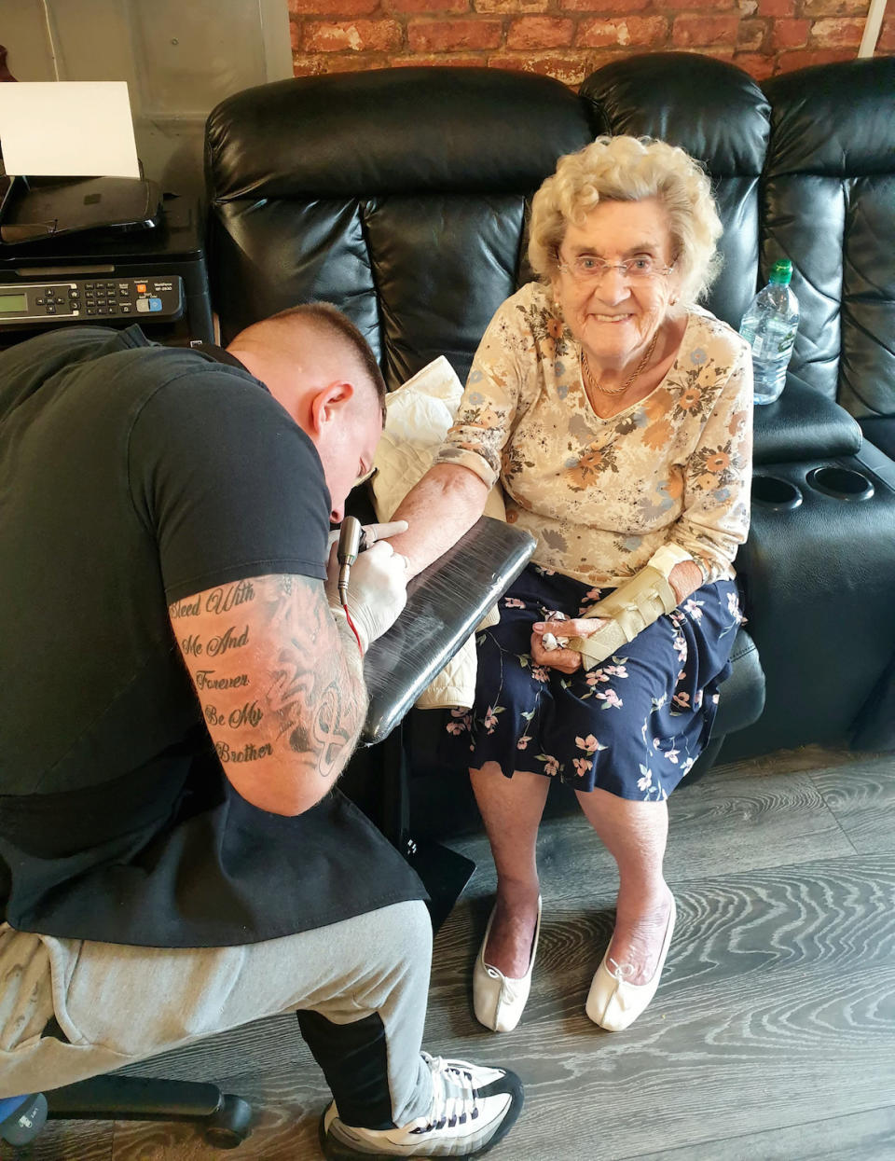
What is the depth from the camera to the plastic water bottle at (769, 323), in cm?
192.0
